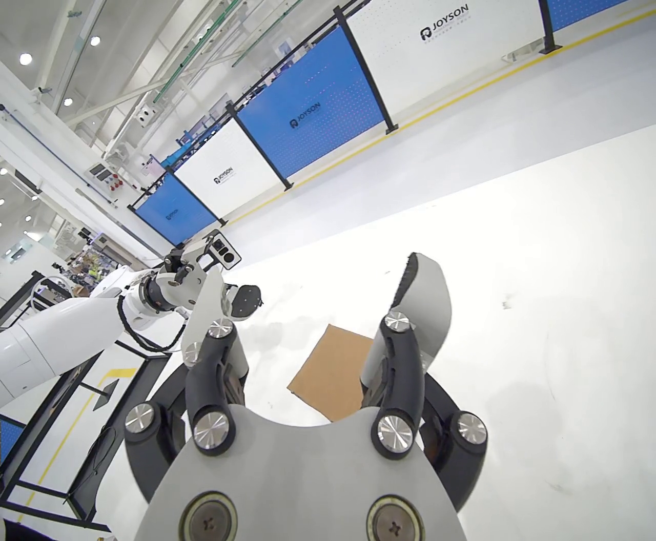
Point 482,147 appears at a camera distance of 1.55 meters.
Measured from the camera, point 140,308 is 0.35 meters away.
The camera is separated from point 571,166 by 0.31 meters.
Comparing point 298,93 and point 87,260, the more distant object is point 87,260.
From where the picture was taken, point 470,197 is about 0.39 meters away.
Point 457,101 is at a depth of 2.17 meters.
